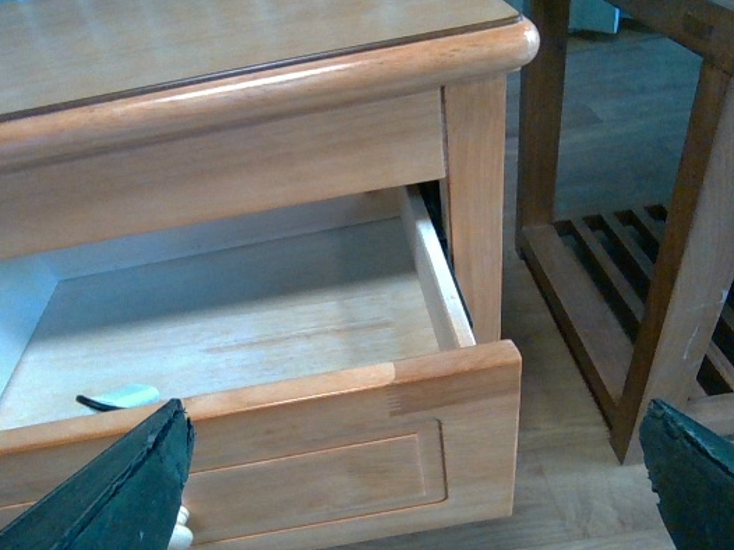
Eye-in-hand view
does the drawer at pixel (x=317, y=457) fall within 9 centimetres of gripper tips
No
